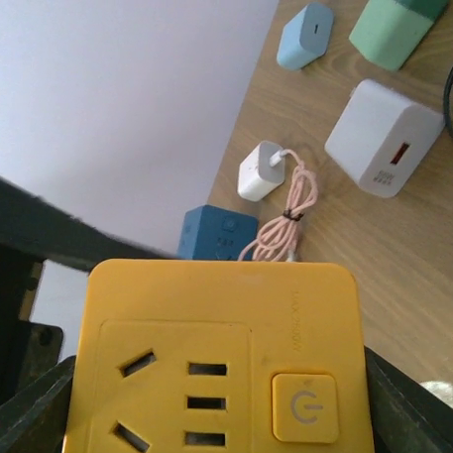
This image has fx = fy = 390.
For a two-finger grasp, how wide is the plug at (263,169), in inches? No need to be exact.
2in
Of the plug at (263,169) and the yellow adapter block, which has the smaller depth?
The yellow adapter block
